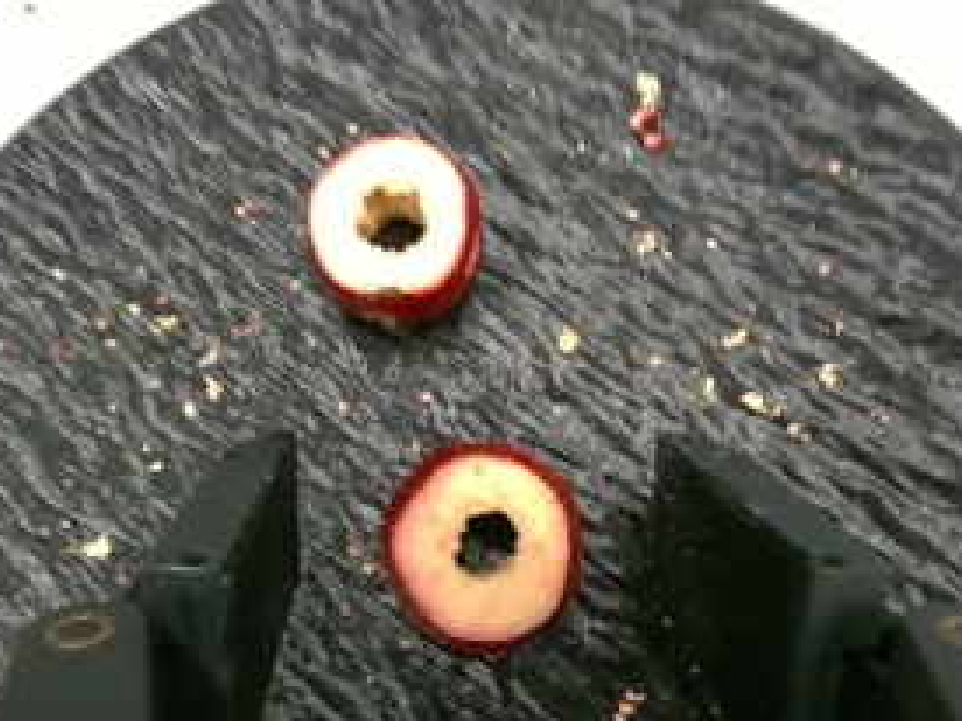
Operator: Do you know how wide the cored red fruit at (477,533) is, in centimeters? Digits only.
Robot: 2.8
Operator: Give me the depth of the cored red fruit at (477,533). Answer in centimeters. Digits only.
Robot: 11.3
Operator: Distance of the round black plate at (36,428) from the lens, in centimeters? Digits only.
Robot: 14.0
